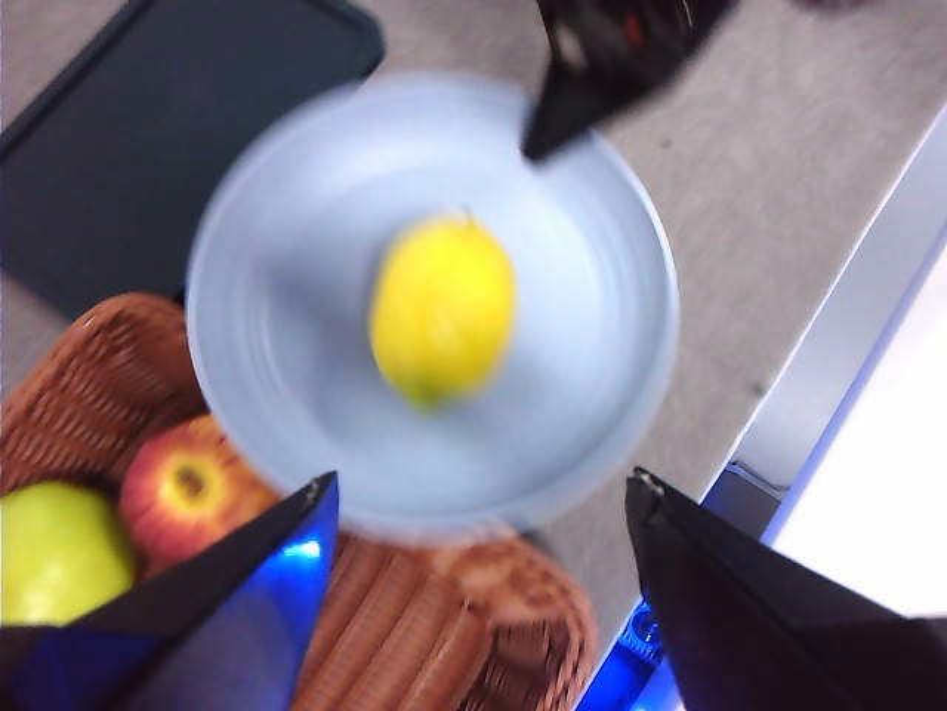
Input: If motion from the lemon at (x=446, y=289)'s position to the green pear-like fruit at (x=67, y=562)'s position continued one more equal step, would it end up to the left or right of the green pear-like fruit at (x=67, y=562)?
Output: left
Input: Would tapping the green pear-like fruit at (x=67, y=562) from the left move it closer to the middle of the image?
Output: yes
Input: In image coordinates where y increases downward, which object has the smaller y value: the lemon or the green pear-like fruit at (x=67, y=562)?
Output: the lemon
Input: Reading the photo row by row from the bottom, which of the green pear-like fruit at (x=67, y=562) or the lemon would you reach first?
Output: the green pear-like fruit
